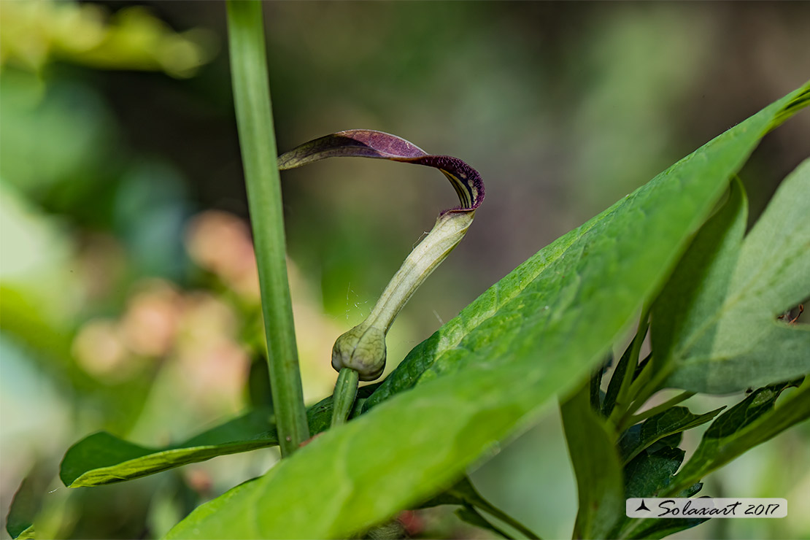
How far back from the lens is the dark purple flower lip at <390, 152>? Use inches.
4 inches

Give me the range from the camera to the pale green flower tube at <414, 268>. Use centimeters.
10 centimeters

